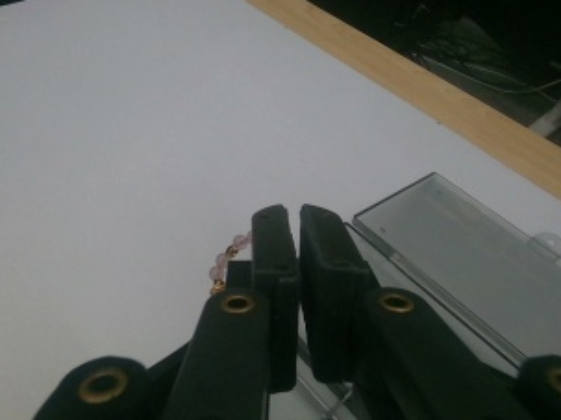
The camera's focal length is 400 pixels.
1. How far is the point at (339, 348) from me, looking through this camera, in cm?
7.0 cm
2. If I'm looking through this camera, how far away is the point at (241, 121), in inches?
13.5 in
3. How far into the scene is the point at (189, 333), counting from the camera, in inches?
8.7 in
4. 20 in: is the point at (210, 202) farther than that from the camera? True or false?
False
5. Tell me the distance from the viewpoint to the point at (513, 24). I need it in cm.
169.5 cm
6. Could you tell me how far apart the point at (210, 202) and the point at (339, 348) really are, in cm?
22.2 cm
